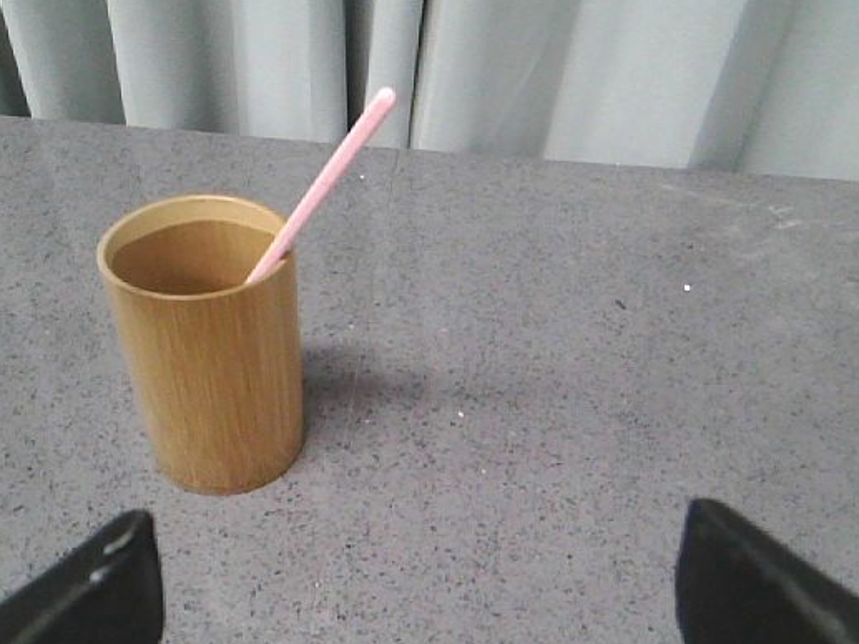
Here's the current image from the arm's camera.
- jaws-to-pale pink chopstick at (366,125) translation (centimeters): left by 2.4; up by 4.0; forward by 20.9
- the bamboo holder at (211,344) left or right of hand: left
- the bamboo holder approach depth from fingertips (centimeters): 22.3
